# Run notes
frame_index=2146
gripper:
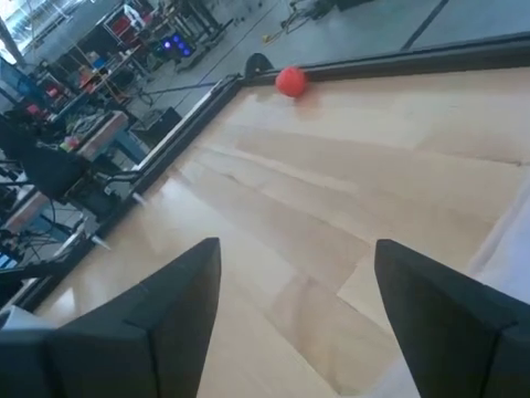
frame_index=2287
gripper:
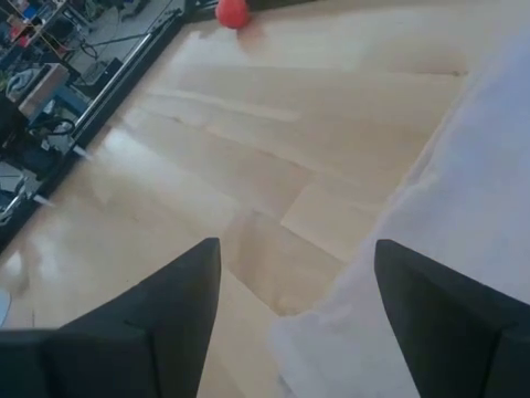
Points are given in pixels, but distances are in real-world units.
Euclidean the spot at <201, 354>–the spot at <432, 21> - 1 foot
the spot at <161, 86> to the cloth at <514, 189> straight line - 2 feet
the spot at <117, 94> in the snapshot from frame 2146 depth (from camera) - 15 feet
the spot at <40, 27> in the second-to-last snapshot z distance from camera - 13 feet
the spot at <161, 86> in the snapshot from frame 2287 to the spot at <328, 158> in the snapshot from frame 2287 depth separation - 1 foot
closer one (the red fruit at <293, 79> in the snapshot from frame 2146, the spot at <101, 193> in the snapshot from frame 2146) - the red fruit at <293, 79> in the snapshot from frame 2146
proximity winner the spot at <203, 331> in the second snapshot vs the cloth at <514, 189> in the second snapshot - the spot at <203, 331> in the second snapshot
